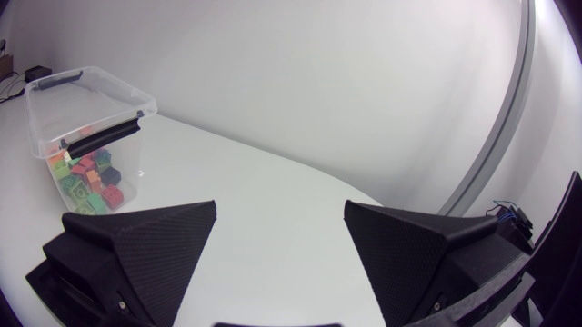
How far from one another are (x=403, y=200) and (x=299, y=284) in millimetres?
619

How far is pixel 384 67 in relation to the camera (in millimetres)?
492

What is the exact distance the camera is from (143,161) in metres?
0.374

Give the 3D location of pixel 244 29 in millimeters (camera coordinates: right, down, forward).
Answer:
(-101, -324, 466)

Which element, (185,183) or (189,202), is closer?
(189,202)

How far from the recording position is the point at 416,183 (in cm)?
66.3

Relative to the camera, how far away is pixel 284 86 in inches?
21.09

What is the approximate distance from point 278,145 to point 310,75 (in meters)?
0.224

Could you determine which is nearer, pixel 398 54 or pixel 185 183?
pixel 185 183

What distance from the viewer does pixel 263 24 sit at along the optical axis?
1.507ft

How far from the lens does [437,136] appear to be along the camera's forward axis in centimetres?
57.3

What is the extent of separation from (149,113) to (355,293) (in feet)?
1.389

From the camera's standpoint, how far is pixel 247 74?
523 millimetres

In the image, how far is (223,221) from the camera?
0.337 m

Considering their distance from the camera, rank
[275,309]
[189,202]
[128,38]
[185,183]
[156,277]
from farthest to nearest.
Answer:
[128,38] → [185,183] → [189,202] → [275,309] → [156,277]

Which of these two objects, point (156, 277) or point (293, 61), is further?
point (293, 61)

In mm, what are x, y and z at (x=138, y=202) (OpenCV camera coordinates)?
(-250, 85, 289)

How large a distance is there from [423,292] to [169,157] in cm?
48.5

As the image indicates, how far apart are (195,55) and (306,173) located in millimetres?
461

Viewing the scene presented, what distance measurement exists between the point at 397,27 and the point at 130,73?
2.733 feet

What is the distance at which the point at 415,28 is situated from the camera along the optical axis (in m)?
0.424

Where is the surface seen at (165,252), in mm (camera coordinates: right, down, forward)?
(-40, 34, 57)

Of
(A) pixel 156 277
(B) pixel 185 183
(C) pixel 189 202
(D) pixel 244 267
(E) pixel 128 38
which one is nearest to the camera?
(A) pixel 156 277
